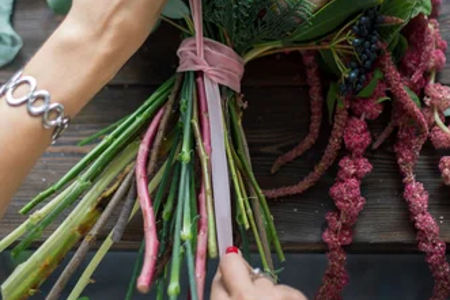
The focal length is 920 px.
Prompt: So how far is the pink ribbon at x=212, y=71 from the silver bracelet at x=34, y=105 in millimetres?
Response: Between the pink ribbon at x=212, y=71 and the silver bracelet at x=34, y=105, the distance is 166mm.

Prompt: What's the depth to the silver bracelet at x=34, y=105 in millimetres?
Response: The range from the camera to the silver bracelet at x=34, y=105 is 588mm.

